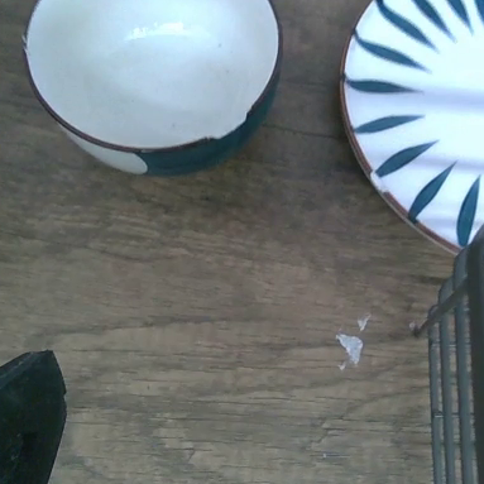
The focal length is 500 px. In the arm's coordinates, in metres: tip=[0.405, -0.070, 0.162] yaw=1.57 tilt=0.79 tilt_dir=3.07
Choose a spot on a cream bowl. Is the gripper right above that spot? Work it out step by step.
Cream bowl: pixel (152, 51)
Where the gripper would land: (271, 381)
Offset right in the image ≈ -0.066 m
Offset up in the image ≈ 0.172 m
Image right, in the arm's axes = (cos(yaw), sin(yaw)) = (cos(1.57), sin(1.57)) = (0.001, 1.000)
Image up, in the arm's axes = (-sin(yaw), cos(yaw)) = (-1.000, 0.001)
Move = offset right * image right + offset up * image up = -0.066 * (0.001, 1.000) + 0.172 * (-1.000, 0.001) = (-0.172, -0.066) m
Goal = tip + move = (0.405, -0.070) + (-0.172, -0.066) = (0.233, -0.136) m
Distance to move = sqrt((-0.172)^2 + (-0.066)^2) = 0.184 m
Lined up (within 0.02 m)? 0.184 >= 0.02, so no
